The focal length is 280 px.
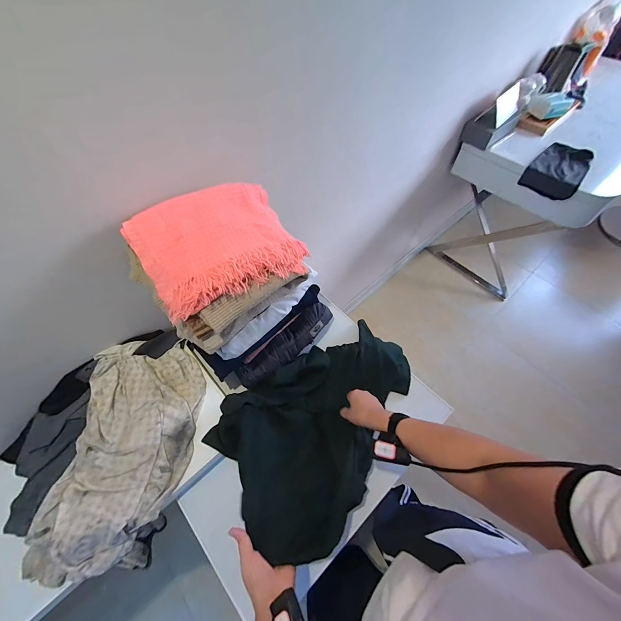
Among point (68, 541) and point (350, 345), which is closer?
point (68, 541)

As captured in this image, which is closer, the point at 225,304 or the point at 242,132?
the point at 225,304

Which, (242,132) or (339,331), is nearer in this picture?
(339,331)

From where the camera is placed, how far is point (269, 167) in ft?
5.584

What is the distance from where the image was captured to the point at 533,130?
124.5cm

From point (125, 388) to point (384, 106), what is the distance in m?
1.632

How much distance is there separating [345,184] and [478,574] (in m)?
1.809

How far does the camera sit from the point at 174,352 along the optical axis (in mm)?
697

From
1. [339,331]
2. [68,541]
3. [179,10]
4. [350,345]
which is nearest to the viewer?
[68,541]

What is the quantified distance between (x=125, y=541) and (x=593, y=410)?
1.814 meters

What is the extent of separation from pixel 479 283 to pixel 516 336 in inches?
14.55

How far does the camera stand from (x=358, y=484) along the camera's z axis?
555 mm

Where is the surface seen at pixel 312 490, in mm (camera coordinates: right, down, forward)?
(4, 346, 543)

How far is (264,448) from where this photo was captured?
0.570 meters

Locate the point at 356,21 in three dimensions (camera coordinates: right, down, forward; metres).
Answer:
(0.204, -1.296, 1.267)

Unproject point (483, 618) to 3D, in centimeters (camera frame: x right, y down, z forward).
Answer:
(13.1, 23.3, 21.4)

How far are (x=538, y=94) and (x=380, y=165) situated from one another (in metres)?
0.705

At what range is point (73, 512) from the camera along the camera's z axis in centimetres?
50.2

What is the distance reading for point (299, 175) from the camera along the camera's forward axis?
174.4 centimetres

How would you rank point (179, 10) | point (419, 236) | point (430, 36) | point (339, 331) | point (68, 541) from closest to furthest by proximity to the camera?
1. point (68, 541)
2. point (339, 331)
3. point (430, 36)
4. point (179, 10)
5. point (419, 236)

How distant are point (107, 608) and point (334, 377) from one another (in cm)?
131.2

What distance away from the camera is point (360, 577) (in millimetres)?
634

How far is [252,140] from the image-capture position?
1.601 m
